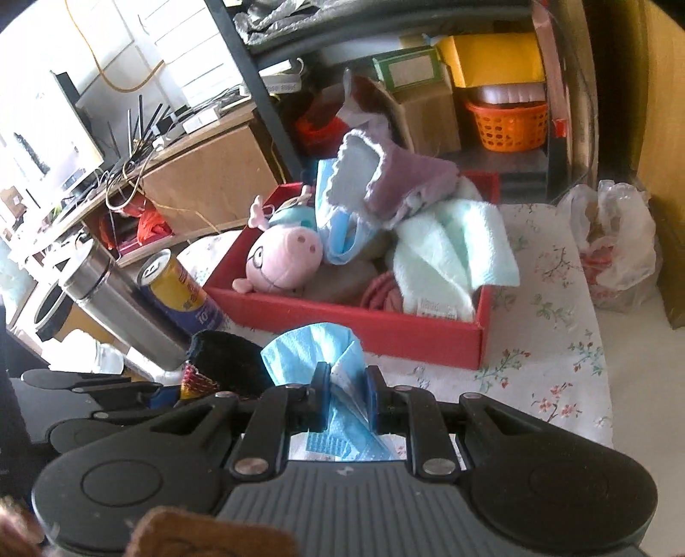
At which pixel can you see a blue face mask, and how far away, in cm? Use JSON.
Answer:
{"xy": [317, 351], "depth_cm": 15.2}

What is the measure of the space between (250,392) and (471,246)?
19.2 centimetres

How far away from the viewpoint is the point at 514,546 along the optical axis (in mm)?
33

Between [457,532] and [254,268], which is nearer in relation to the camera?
[457,532]

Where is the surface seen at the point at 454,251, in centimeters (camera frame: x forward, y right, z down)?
(24.3, 8.7, -3.7)

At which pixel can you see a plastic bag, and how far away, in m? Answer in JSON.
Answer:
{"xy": [617, 244], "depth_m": 0.381}

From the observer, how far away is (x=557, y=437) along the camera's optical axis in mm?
59

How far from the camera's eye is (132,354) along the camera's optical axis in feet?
1.346

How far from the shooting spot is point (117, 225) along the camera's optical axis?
89.9cm

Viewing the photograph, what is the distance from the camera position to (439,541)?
3.7 centimetres

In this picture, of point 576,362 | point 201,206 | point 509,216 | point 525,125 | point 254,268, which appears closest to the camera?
point 576,362

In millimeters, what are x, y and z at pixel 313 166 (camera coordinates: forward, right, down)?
(684, -72, -297)

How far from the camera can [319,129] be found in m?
0.619

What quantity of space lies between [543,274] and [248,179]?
64.4 centimetres

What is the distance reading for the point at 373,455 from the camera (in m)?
0.119

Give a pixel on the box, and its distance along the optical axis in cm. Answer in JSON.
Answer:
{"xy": [411, 334], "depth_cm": 23.4}

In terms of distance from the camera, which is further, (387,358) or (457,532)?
(387,358)

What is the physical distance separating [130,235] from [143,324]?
2.808 ft

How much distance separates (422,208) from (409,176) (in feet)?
0.100

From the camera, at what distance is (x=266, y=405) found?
8.2cm
